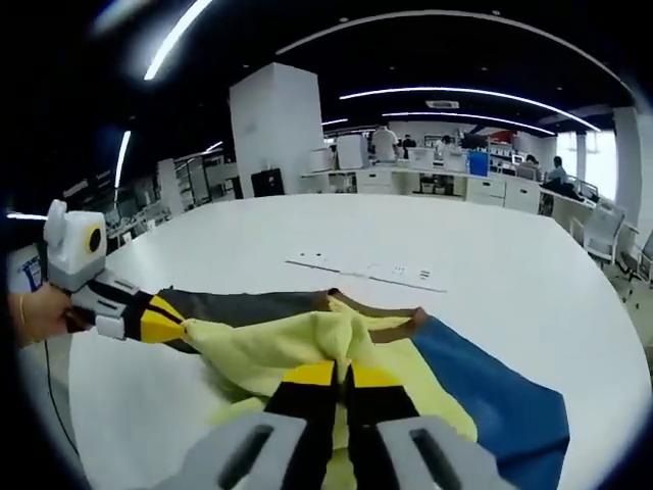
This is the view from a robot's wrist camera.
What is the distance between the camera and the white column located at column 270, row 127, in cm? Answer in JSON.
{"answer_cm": 242.7}

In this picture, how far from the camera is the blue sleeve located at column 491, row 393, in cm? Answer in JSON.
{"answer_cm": 12.4}

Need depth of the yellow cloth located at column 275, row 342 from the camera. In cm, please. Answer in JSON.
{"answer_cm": 12.9}

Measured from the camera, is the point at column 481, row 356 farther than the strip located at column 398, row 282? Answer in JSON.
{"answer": false}

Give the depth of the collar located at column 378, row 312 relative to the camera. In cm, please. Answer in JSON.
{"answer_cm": 25.5}

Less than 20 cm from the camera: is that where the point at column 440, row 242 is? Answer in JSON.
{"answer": false}

